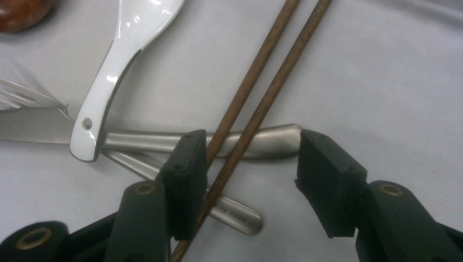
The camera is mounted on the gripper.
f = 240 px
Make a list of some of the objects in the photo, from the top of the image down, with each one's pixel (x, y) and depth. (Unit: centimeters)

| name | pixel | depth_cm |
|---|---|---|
| white ceramic spoon | [140, 22] | 13.7 |
| brown wooden chopstick | [279, 26] | 13.7 |
| brown wooden chopstick | [288, 63] | 13.3 |
| silver metal fork | [13, 95] | 15.6 |
| silver table knife | [51, 124] | 13.4 |

